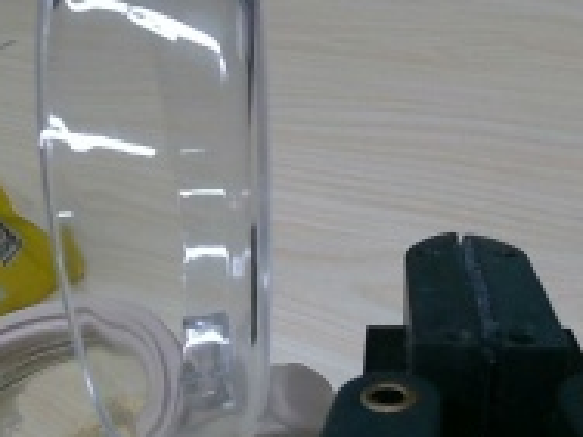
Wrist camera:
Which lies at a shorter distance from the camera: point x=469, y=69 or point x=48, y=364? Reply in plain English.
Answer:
In this photo, of point x=469, y=69 and point x=48, y=364, the one closer to the camera is point x=48, y=364.
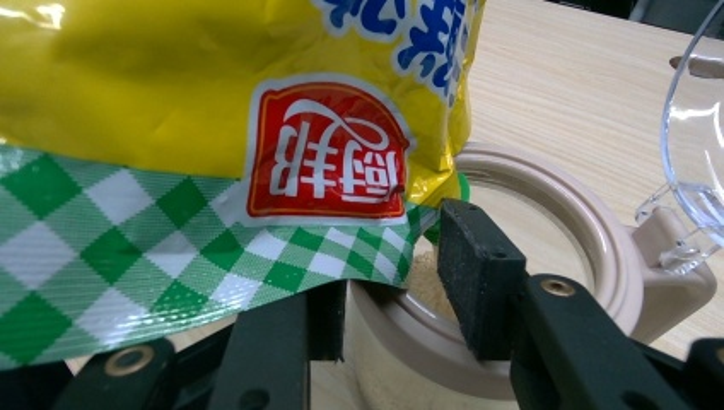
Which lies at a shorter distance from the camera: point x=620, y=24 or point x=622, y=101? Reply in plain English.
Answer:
In this photo, of point x=620, y=24 and point x=622, y=101, the one closer to the camera is point x=622, y=101.
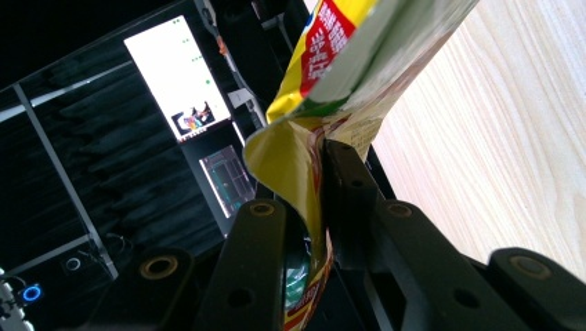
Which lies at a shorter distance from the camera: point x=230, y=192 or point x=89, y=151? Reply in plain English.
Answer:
In this photo, of point x=230, y=192 and point x=89, y=151, the one closer to the camera is point x=230, y=192.
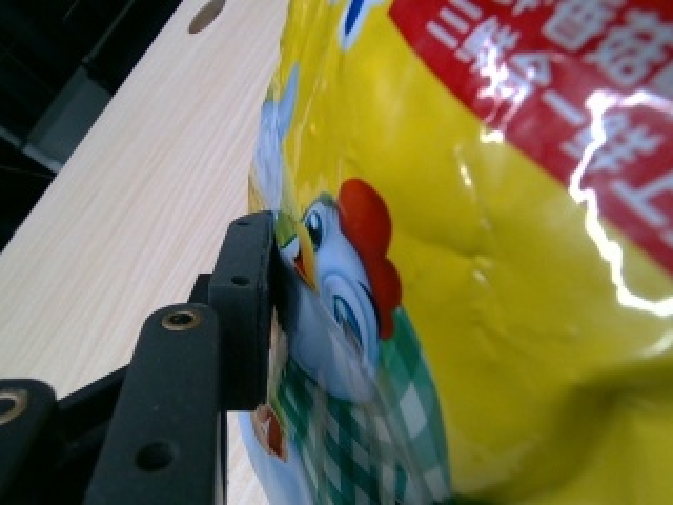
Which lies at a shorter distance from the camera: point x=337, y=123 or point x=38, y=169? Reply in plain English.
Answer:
In this photo, of point x=337, y=123 and point x=38, y=169, the one closer to the camera is point x=337, y=123.
